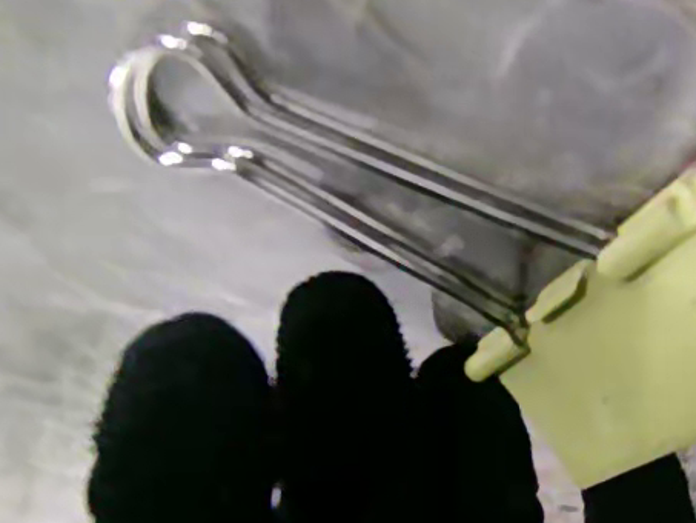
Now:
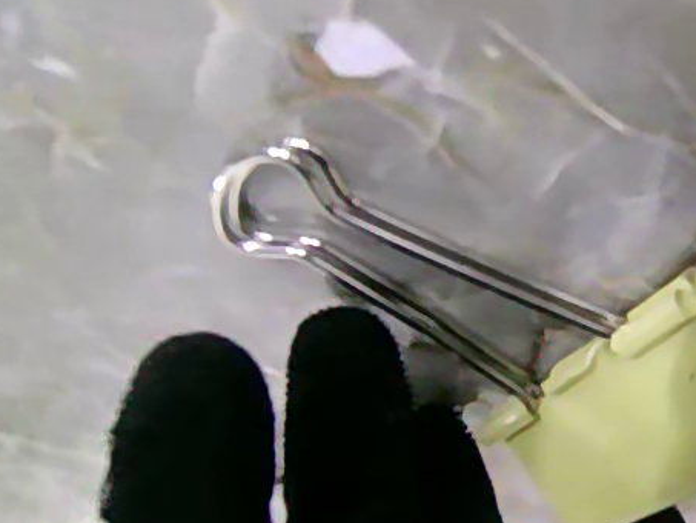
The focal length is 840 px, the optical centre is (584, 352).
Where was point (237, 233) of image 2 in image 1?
[154, 143]
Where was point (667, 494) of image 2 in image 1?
[668, 439]
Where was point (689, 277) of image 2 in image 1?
[687, 181]
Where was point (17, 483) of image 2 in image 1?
[13, 421]
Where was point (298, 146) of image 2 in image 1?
[197, 33]
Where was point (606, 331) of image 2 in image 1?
[592, 250]
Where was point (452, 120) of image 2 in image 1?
out of view
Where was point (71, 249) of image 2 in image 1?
out of view
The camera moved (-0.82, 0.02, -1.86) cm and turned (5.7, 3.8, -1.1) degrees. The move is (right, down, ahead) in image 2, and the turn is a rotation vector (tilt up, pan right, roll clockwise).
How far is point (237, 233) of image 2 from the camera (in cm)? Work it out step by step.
Same point in image 1: (154, 143)
Lens distortion: small
Corrected for the turn = (154, 143) rotated by (-5.7, -3.8, 1.1) degrees = (94, 215)
Shift in x = 94 − 237 = -143 px
Pixels from centre = 94 − 584 = -490 px
Depth = (focal length × move right − pixels from centre × move ahead) ÷ shift = (840 × (-0.82) − (-490) × (-1.86)) ÷ (-143) = (-688.8 − 911.4) ÷ (-143) = -1600.2 ÷ (-143) = 11.2 cm
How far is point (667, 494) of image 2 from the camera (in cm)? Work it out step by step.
Same point in image 1: (668, 439)
Lens distortion: small
Corrected for the turn = (668, 439) rotated by (-5.7, -3.8, 1.1) degrees = (610, 525)
Shift in x = 610 − 667 = -57 px
Pixels from centre = 610 − 584 = 26 px
Depth = (focal length × move right − pixels from centre × move ahead) ÷ shift = (840 × (-0.82) − 26 × (-1.86)) ÷ (-57) = (-688.8 − (-48.36)) ÷ (-57) = -640.44 ÷ (-57) = 11.2 cm
